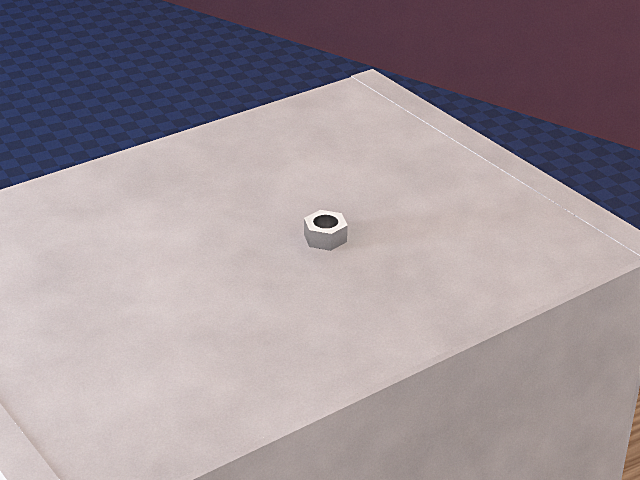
### What's the distance from my viewpoint to pixel (108,383)? No need to be exact.
55cm.

### Which one's further back, pixel (537,109) or the nut @ (325,230)?
Pixel (537,109).

### Please compare pixel (98,447) and pixel (183,121) and say which is nearer to the camera.
Pixel (98,447).

### I'd like the distance from the camera to pixel (114,402). No need to be exact.
54cm.

### Determine whether pixel (358,395) is located at a distance greater than 20cm from the camera.
Yes.

### What is the depth value of pixel (369,429)? No need to be exact.
56cm.

### how far pixel (369,429) from the nut @ (325,230)
No need to be exact.
11cm.

